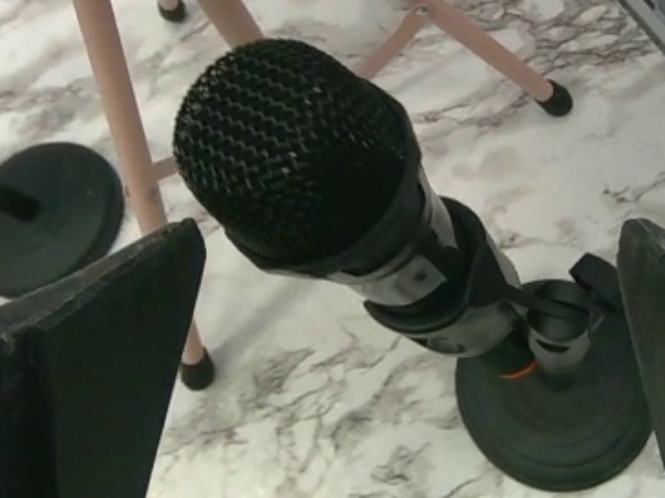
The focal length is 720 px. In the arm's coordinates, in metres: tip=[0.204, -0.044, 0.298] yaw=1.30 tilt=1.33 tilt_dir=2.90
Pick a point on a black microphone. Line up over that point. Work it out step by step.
Black microphone: at (295, 152)
Spot straight below the gripper: (453, 324)
Offset right in the image ≈ -0.018 m
Offset up in the image ≈ 0.012 m
Image right, in the arm's axes = (cos(yaw), sin(yaw)) = (cos(1.30), sin(1.30)) = (0.267, 0.964)
Image up, in the arm's axes = (-sin(yaw), cos(yaw)) = (-0.964, 0.267)
Move = offset right · image right + offset up · image up = -0.018 · (0.267, 0.964) + 0.012 · (-0.964, 0.267) = (-0.016, -0.014) m
Goal = tip + move = (0.204, -0.044) + (-0.016, -0.014) = (0.188, -0.058) m
Length of the move = √((-0.016)² + (-0.014)²) = 0.021 m
Lined up already (within 0.02 m)? 0.021 ≥ 0.02, so no
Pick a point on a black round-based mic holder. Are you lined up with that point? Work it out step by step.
Black round-based mic holder: at (15, 258)
Spot straight below the gripper: (453, 324)
Offset right in the image ≈ -0.308 m
Offset up in the image ≈ 0.096 m
Image right, in the arm's axes = (cos(yaw), sin(yaw)) = (cos(1.30), sin(1.30)) = (0.267, 0.964)
Image up, in the arm's axes = (-sin(yaw), cos(yaw)) = (-0.964, 0.267)
Move = offset right · image right + offset up · image up = -0.308 · (0.267, 0.964) + 0.096 · (-0.964, 0.267) = (-0.175, -0.271) m
Goal = tip + move = (0.204, -0.044) + (-0.175, -0.271) = (0.029, -0.315) m
Length of the move = √((-0.175)² + (-0.271)²) = 0.323 m
Lined up (within 0.02 m)? 0.323 ≥ 0.02, so no
